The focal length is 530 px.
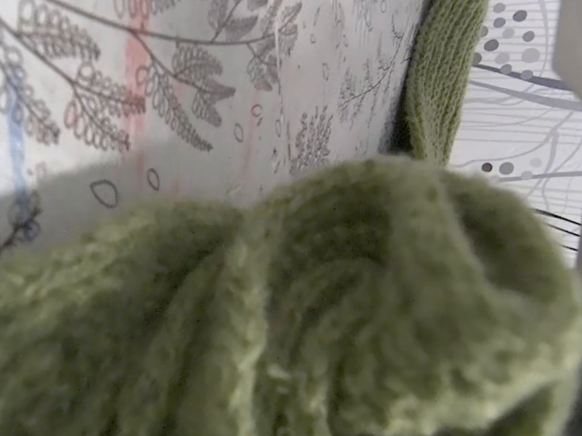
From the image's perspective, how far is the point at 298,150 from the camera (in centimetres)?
16.1

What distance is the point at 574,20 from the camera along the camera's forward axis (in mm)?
113

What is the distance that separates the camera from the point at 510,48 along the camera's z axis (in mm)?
638

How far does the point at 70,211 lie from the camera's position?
6.7cm

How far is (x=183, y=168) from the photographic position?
97 millimetres

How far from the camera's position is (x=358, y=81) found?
217 mm

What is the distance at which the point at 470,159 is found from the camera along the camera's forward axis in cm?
66.4

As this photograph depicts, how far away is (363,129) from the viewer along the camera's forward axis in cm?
24.0

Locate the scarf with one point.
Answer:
(247, 430)

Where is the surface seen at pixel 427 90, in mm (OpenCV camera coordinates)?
(65, -61, 316)
